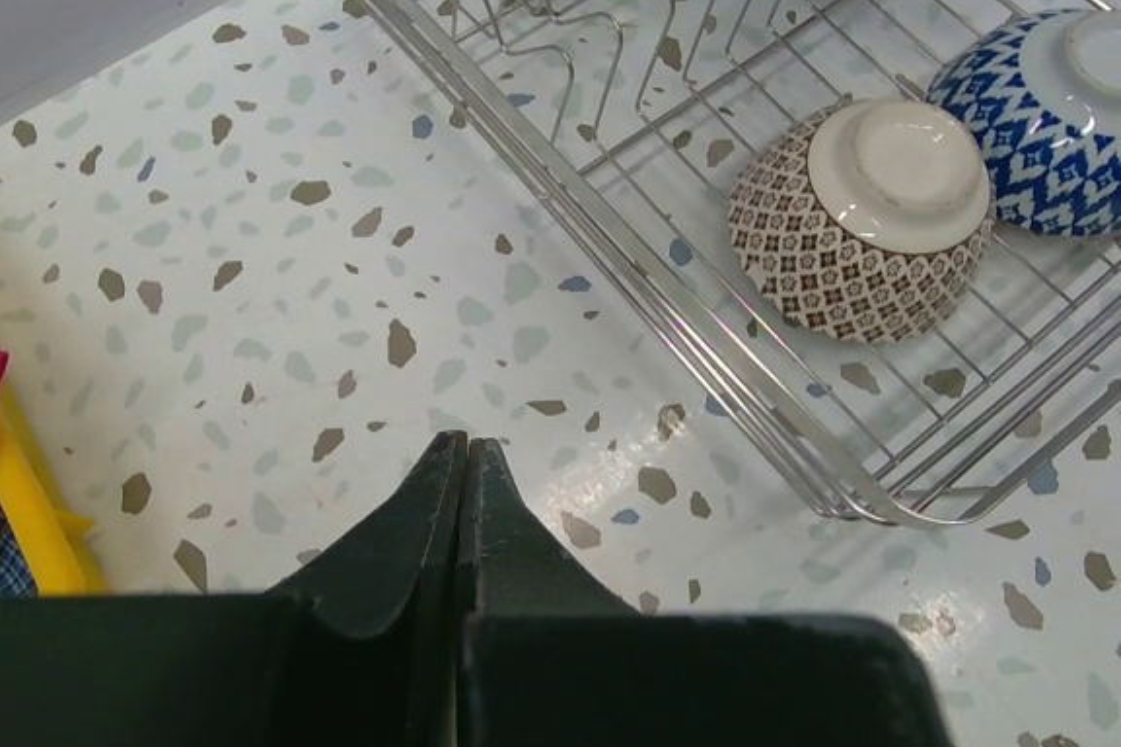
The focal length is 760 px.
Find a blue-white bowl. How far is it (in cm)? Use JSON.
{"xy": [1036, 88], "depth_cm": 33.1}
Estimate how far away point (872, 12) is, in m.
0.44
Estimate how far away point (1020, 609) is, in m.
0.32
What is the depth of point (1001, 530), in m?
0.33
